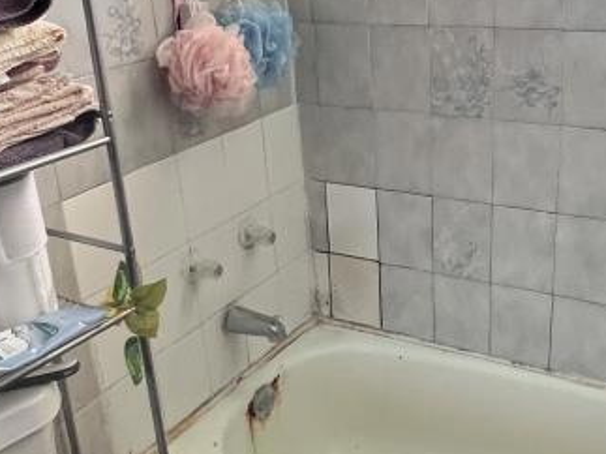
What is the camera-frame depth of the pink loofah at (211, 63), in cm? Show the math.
Edges: (202, 8), (202, 117)
Real size across the view ≈ 20.5 cm
Apparent size = 117 − 8 = 109 px
Focal length ≈ 830 px
Depth = focal length × real size / apparent size = 830 × 20.5 / 109 = 156.1 cm
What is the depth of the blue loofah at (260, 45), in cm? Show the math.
Edges: (235, 4), (281, 81)
Real size across the view ≈ 18.9 cm
Apparent size = √((281 − 235)² + (81 − 4)²) = 90 px
Depth = focal length × real size / apparent size = 830 × 18.9 / 90 = 174.3 cm
